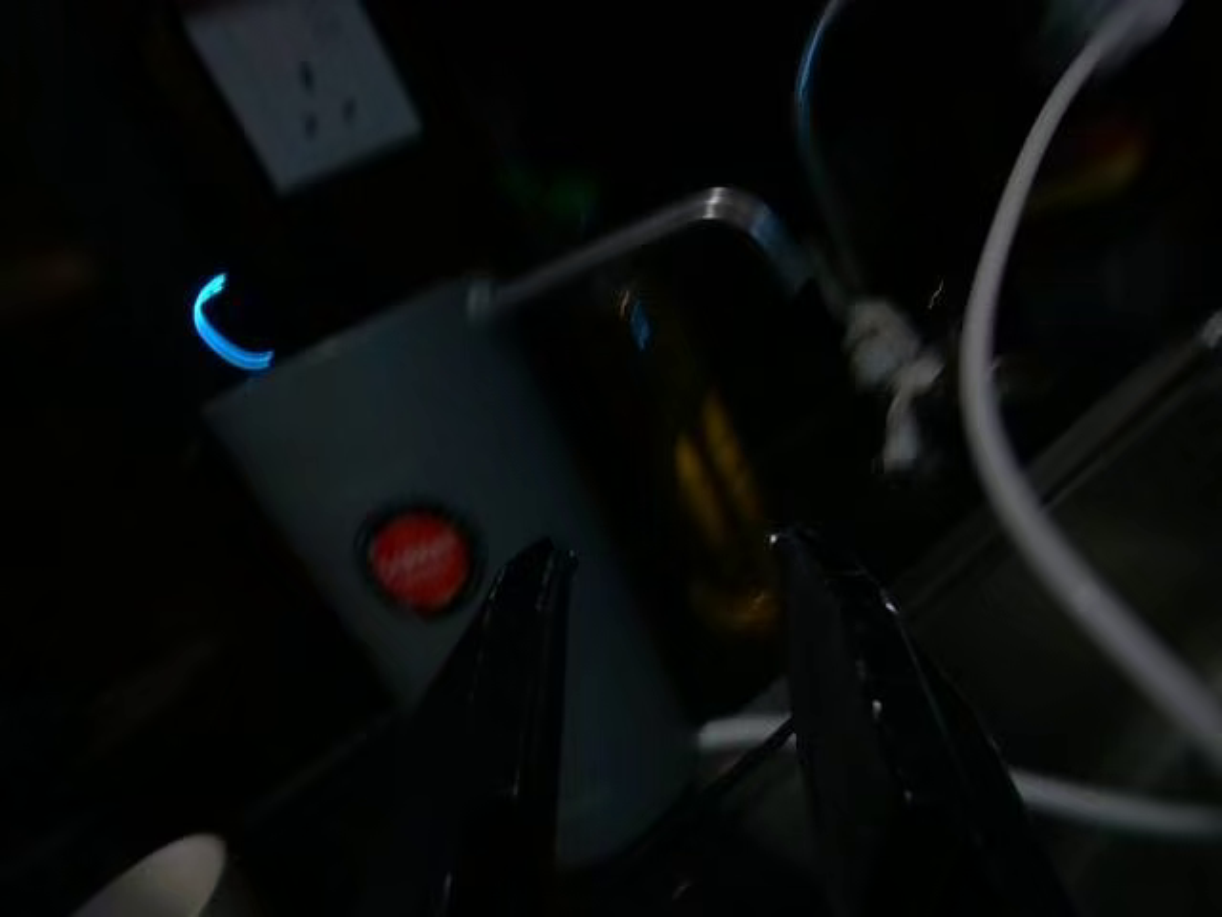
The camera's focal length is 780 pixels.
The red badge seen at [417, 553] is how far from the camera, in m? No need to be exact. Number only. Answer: 0.26
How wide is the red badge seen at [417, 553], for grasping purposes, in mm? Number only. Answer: 35
